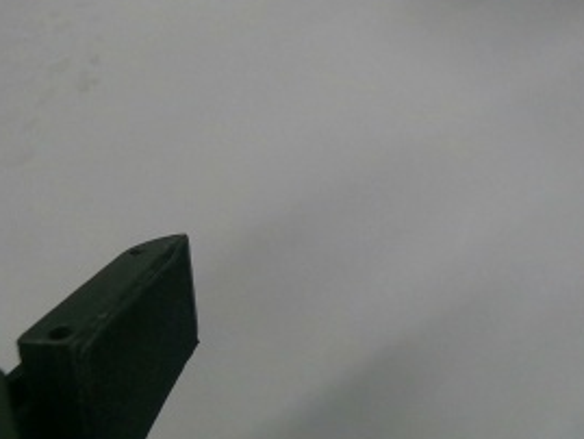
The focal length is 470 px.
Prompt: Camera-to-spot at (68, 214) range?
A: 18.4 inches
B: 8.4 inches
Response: B

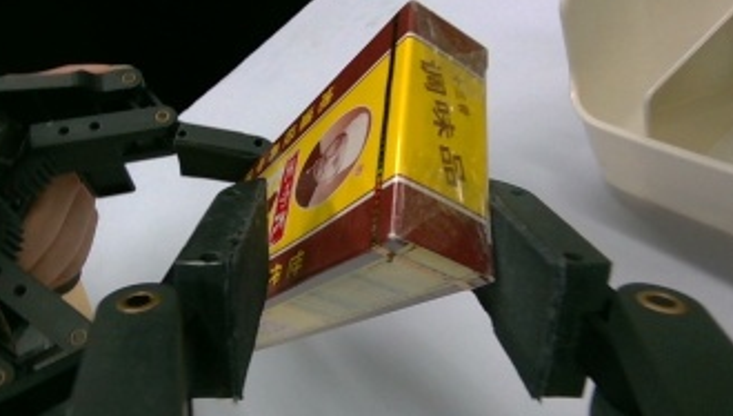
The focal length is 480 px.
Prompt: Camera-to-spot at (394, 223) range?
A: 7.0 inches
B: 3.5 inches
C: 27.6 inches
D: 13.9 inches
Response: B

